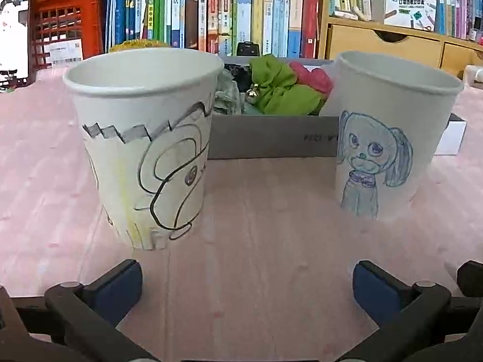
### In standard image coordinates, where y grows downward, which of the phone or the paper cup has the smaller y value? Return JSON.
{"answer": "the phone"}

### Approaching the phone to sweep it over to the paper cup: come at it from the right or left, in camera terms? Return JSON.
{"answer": "left"}

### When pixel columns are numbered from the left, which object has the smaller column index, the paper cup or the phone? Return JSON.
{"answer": "the phone"}

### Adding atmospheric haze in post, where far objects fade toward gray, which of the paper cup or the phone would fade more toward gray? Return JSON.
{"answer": "the phone"}

